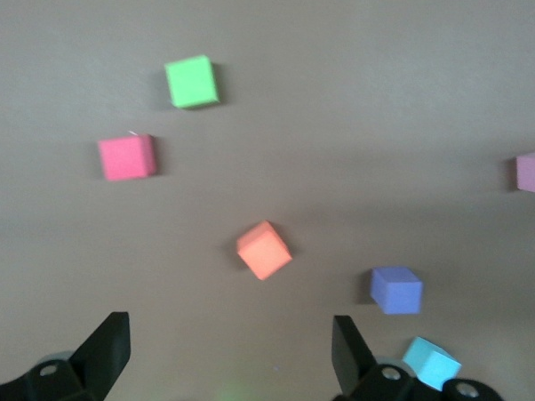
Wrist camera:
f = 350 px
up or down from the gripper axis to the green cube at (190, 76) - up
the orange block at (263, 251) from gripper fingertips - 39 cm
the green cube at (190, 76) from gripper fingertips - 41 cm
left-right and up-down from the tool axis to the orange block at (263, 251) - 3 cm right, then 5 cm down
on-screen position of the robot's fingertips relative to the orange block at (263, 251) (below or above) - below
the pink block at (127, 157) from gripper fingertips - 41 cm
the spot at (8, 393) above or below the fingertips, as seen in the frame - below
